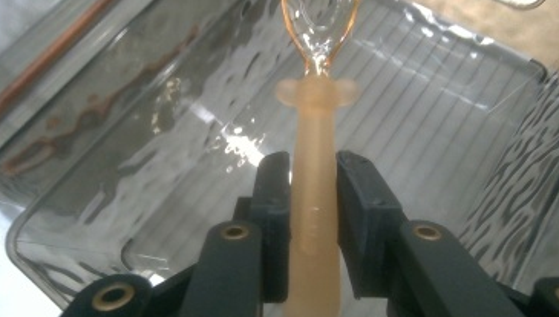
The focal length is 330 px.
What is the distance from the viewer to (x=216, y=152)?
0.210 metres

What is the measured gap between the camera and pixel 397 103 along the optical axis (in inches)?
8.38

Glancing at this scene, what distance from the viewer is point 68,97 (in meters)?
0.146

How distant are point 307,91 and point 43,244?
121 millimetres

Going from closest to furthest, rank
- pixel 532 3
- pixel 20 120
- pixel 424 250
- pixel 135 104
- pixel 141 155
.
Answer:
pixel 424 250 < pixel 135 104 < pixel 141 155 < pixel 532 3 < pixel 20 120

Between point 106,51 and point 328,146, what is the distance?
0.396 ft

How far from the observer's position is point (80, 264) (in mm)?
144

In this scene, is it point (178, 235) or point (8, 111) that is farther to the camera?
point (8, 111)

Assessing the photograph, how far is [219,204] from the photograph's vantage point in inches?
7.81

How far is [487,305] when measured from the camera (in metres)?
0.048

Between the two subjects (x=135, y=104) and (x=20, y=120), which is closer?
(x=135, y=104)

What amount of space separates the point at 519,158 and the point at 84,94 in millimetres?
219

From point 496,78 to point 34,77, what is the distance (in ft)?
1.048

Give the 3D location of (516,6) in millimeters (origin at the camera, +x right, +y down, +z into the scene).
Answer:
(144, -92, 198)

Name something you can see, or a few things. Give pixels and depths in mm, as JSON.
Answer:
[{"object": "whisk", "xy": [319, 225], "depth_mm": 79}]

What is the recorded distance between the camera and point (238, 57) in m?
0.183

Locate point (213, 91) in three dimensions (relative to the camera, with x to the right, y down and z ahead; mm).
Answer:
(-36, -37, 182)

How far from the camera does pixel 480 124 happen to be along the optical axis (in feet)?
0.673
